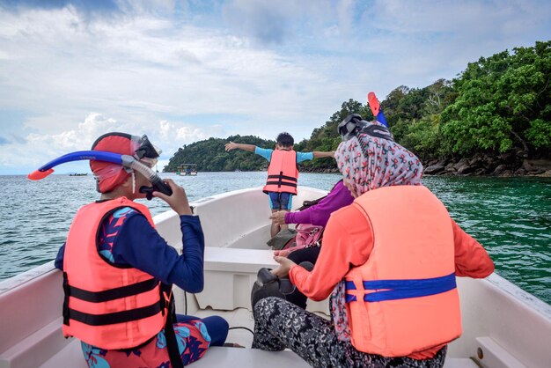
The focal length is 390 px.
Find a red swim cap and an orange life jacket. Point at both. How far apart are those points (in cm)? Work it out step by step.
Red swim cap: at (110, 169), depth ≈ 134.4 cm
Orange life jacket: at (405, 276), depth ≈ 112.7 cm
Difference across the image ≈ 99.1 cm
Depth difference = 134.4 - 112.7 = 21.7 cm
Total distance = √(difference across the image² + depth difference²) = √(99.1² + 21.7²) = 101.4 cm
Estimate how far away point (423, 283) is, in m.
1.141
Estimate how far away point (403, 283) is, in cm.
112.7
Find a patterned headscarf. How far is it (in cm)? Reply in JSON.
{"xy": [363, 178], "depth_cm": 129.2}
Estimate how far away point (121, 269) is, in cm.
121.8
